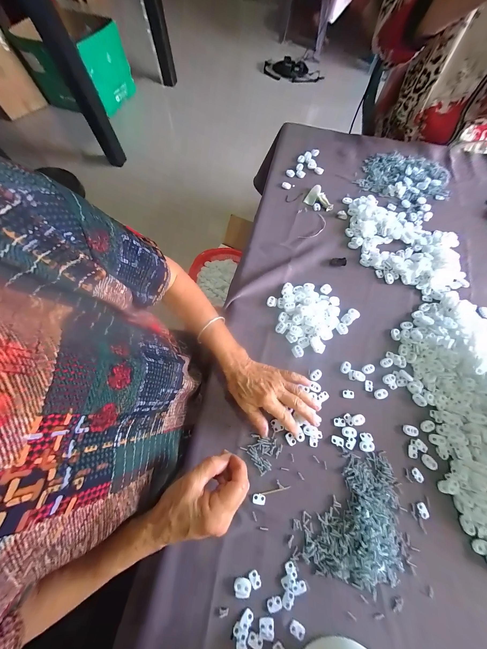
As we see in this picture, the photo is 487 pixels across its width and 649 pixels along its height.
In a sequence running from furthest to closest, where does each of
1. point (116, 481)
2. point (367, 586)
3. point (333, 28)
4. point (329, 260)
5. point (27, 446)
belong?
point (333, 28), point (329, 260), point (367, 586), point (116, 481), point (27, 446)

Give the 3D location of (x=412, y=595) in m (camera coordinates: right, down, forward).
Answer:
(0.223, 0.357, 0.281)

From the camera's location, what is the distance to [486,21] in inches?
16.09

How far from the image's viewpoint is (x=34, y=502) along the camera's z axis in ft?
0.47

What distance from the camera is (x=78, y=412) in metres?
0.17

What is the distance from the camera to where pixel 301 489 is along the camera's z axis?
1.051 ft

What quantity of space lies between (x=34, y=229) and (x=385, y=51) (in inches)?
27.92

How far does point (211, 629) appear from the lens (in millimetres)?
275

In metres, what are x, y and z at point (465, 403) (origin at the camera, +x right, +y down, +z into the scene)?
(0.355, 0.126, 0.340)

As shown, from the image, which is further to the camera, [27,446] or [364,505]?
[364,505]

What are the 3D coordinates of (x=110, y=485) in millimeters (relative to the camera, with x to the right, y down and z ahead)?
(-123, 149, 197)

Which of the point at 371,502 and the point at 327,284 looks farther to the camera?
the point at 327,284

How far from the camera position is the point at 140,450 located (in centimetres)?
24.4

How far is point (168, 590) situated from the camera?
1.047 feet

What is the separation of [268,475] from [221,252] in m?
0.65

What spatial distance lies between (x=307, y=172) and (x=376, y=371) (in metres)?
0.51

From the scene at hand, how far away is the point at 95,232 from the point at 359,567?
0.51m

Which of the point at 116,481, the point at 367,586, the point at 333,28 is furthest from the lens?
the point at 333,28

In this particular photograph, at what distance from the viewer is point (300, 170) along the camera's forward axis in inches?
21.55

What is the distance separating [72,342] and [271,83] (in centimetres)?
238.5

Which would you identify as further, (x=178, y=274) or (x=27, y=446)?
(x=178, y=274)

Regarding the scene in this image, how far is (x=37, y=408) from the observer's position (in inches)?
5.61

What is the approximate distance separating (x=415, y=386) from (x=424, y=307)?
15.9 centimetres
